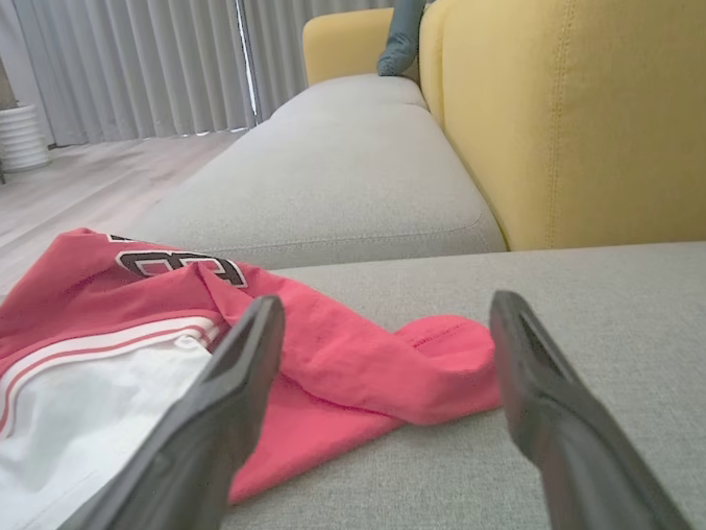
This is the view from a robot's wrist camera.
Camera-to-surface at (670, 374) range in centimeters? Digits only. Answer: 28.1
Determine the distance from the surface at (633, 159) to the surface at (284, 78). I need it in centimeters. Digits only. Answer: 351.2
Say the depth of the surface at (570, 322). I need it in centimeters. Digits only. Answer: 33.8
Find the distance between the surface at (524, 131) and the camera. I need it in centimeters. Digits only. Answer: 60.8
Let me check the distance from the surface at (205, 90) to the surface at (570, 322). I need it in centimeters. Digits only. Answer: 387.8
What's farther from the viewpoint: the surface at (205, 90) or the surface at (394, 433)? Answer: surface at (205, 90)
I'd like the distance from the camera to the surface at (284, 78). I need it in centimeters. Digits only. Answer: 373.6
